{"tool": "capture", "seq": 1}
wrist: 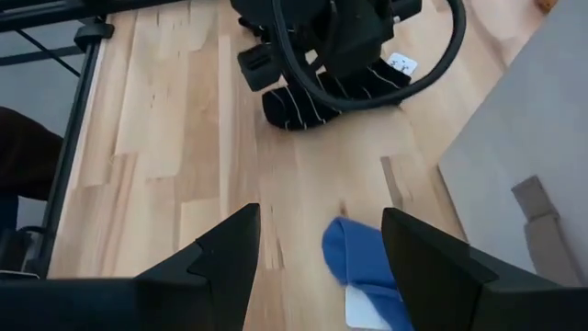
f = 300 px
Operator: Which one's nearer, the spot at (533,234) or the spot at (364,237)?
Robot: the spot at (533,234)
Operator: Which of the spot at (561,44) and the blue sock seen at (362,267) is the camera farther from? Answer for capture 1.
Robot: the blue sock seen at (362,267)
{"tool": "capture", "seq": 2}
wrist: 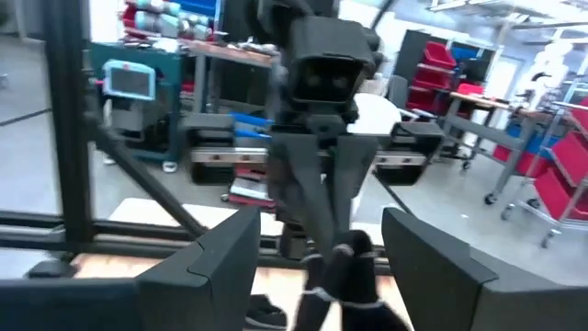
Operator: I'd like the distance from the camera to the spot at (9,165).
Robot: 2.007 m
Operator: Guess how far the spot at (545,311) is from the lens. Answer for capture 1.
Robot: 0.046 m
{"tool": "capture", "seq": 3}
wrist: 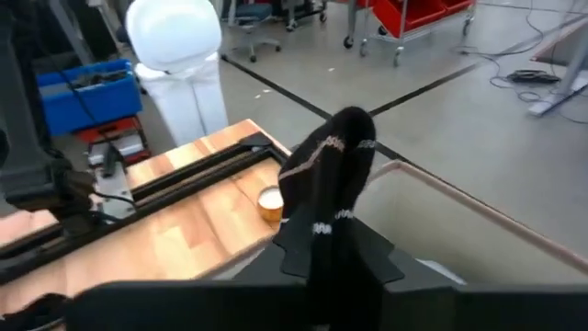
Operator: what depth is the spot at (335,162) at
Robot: 0.082 m
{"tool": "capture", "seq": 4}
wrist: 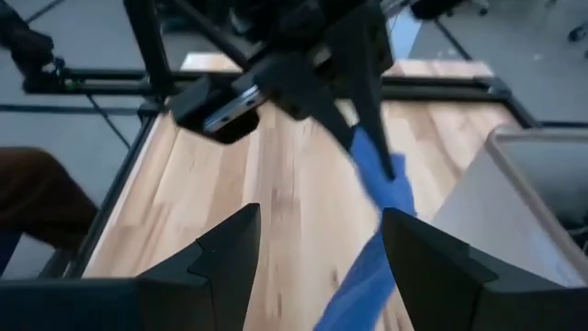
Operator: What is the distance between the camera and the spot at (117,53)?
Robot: 2.110 m
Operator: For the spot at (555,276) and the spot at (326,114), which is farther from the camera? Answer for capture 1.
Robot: the spot at (326,114)
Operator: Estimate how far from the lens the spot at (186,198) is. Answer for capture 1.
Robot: 0.324 m
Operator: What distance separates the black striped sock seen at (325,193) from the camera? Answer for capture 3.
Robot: 0.081 m
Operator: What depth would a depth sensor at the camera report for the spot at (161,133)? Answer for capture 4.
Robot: 0.540 m
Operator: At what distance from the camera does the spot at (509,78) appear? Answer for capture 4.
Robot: 2.096 m
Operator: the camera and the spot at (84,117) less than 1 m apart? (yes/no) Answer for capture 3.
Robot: no
